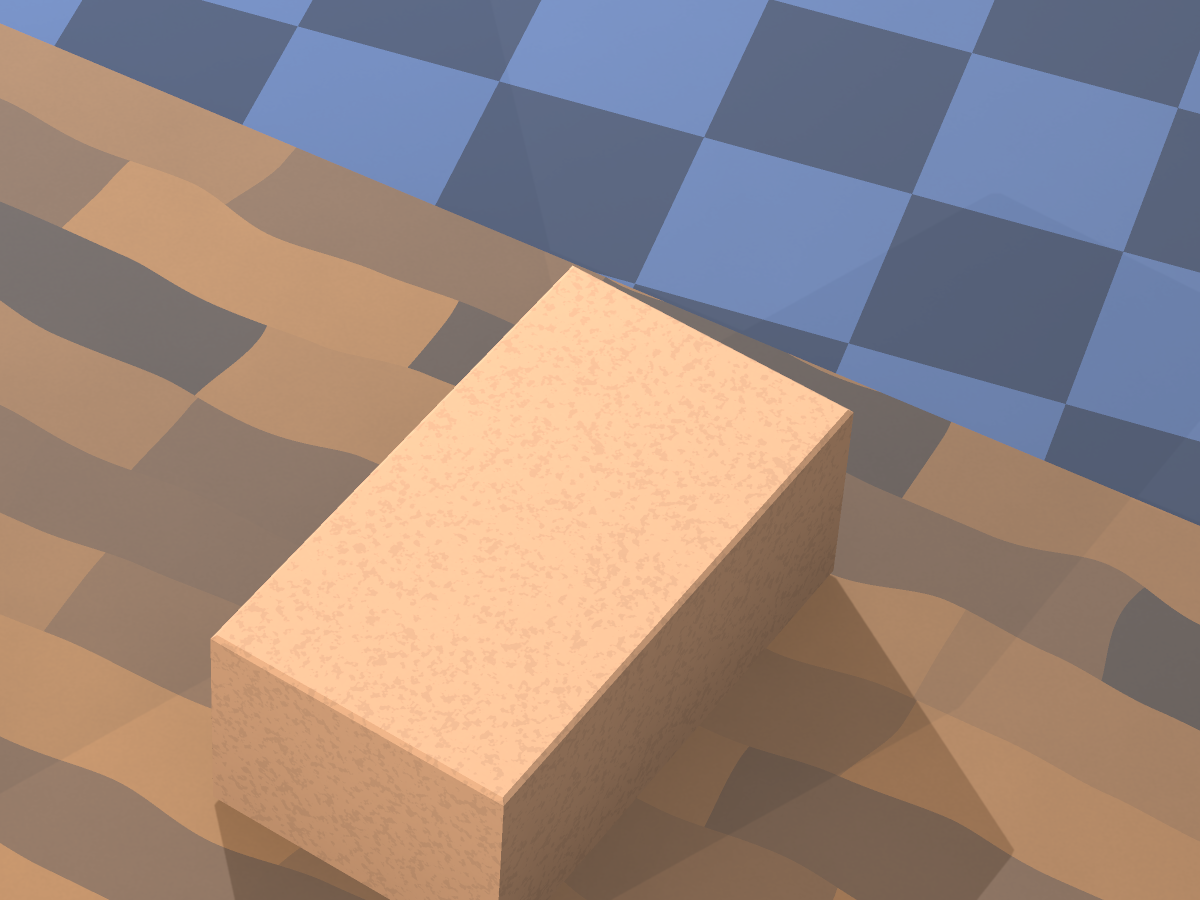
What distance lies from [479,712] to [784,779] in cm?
7.3

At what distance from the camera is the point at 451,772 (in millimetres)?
800

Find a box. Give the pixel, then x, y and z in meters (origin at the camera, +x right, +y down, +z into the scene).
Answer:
(528,603), at (-0.012, 0.026, 0.824)

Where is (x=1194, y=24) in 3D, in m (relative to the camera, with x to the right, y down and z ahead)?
(0.119, -0.085, 0.991)

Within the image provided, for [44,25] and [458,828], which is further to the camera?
[44,25]

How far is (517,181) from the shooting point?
953 millimetres

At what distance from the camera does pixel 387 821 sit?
82.0 centimetres

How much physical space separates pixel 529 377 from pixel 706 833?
8.5 centimetres

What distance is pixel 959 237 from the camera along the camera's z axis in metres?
0.95

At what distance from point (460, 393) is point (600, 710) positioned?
0.07 m

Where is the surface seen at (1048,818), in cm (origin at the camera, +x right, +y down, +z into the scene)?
(7.7, 6.4, 85.4)

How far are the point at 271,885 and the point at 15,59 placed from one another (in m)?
0.21

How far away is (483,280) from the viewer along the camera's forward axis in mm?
934

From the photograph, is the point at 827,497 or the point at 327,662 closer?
the point at 327,662

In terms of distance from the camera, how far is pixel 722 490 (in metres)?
0.84

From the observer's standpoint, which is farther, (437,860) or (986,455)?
(986,455)

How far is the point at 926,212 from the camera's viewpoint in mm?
952

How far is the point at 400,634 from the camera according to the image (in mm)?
818
